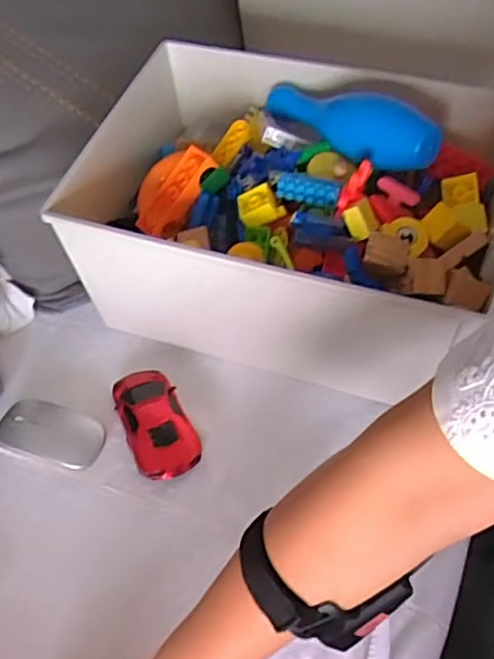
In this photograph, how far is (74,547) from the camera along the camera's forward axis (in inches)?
21.67

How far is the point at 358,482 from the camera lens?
0.325 m

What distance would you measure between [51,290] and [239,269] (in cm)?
29.2

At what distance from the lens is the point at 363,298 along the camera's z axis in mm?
506

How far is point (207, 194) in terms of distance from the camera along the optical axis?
2.033ft

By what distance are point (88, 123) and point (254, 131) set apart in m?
0.188

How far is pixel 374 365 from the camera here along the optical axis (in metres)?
0.583

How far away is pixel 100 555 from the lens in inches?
21.47

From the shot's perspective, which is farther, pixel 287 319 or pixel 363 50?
pixel 363 50

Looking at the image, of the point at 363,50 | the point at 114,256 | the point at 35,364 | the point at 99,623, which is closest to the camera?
the point at 99,623

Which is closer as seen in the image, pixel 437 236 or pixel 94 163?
pixel 437 236

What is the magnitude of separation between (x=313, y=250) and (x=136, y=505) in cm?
28.5

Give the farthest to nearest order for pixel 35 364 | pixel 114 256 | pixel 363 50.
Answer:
pixel 363 50
pixel 35 364
pixel 114 256

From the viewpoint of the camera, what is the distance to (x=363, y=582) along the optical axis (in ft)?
1.147

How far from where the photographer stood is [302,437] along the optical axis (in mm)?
624

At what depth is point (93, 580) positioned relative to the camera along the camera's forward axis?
0.535 meters

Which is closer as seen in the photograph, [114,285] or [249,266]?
[249,266]

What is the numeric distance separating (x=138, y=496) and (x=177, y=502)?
39 millimetres

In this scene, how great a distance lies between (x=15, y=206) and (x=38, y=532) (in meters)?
0.358

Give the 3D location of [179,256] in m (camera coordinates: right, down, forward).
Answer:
(-0.058, -0.062, 0.542)

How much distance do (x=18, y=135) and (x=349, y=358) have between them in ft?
1.429

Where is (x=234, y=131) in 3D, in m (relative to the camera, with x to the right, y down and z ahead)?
(-0.014, -0.208, 0.676)

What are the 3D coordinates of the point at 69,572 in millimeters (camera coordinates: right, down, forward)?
(-156, 213, 537)
